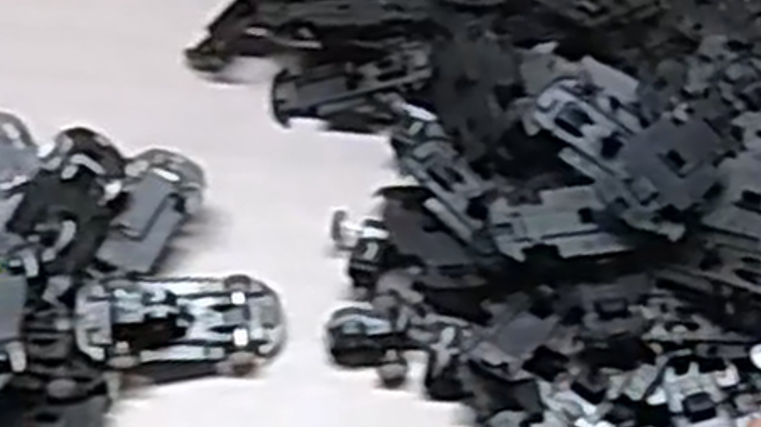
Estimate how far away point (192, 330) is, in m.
0.420
